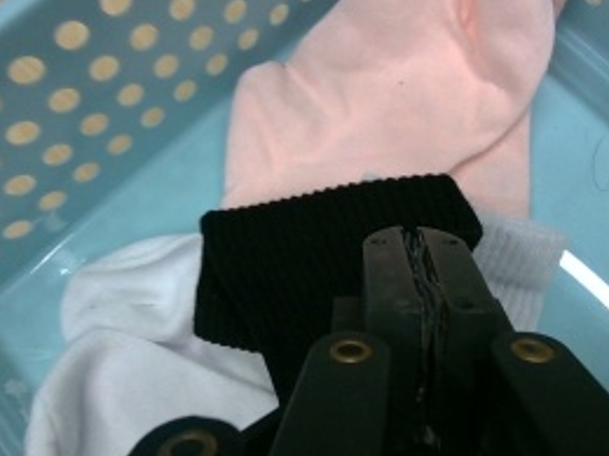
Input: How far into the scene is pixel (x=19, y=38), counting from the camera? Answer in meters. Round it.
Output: 0.14m
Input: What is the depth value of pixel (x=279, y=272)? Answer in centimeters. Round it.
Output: 15cm
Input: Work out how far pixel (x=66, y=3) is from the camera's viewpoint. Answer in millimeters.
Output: 137mm
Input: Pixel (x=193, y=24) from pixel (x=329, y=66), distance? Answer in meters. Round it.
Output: 0.05m
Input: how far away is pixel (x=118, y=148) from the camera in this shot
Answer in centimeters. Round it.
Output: 19cm
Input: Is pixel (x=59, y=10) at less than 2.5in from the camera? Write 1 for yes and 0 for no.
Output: 0
